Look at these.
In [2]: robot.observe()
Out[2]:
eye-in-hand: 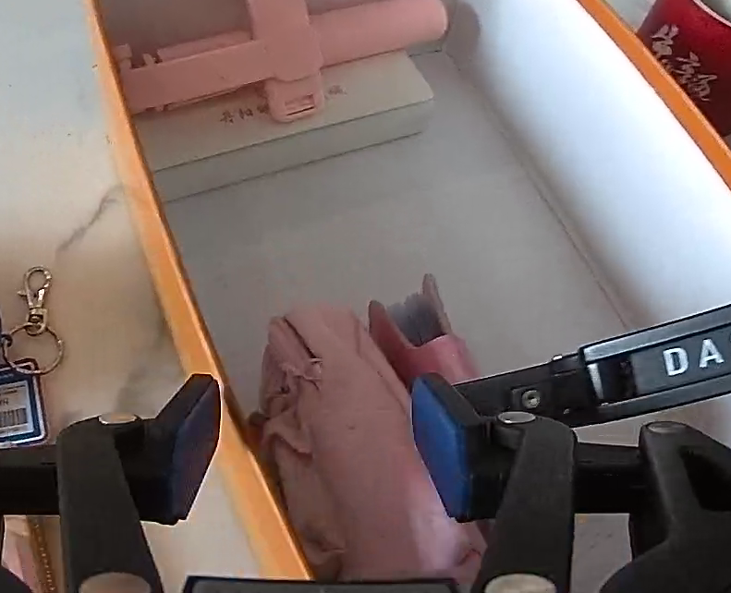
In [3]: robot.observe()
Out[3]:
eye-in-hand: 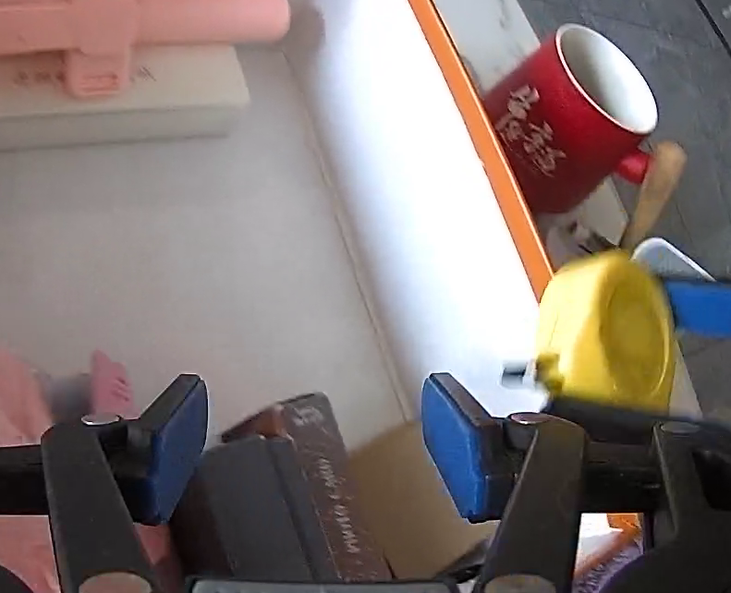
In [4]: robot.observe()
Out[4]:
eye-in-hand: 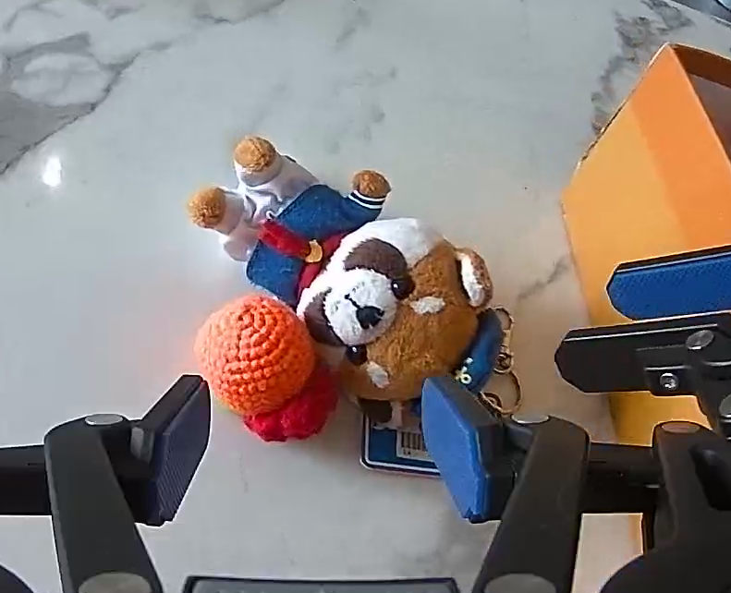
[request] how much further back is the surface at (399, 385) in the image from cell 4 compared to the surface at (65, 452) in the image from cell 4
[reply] About 160 millimetres.
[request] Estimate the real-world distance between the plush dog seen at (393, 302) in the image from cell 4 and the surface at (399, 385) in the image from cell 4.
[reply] About 31 millimetres.
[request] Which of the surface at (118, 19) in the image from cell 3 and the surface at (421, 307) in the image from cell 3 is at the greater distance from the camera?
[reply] The surface at (421, 307) in the image from cell 3.
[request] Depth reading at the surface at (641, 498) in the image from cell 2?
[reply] About 91 millimetres.
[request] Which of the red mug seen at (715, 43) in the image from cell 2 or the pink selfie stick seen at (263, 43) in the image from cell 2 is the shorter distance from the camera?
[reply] The pink selfie stick.
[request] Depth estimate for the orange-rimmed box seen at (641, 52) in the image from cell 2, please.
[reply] About 268 millimetres.
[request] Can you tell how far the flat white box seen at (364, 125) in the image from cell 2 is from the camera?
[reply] About 344 millimetres.
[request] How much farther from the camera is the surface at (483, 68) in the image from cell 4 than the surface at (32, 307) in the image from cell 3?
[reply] 157 millimetres.
